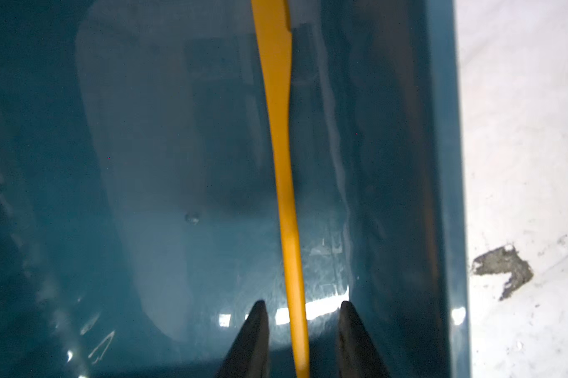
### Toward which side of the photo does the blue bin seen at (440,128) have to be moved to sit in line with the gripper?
left

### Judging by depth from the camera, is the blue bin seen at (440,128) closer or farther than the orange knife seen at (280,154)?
closer

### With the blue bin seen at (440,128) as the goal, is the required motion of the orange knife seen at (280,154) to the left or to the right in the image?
right

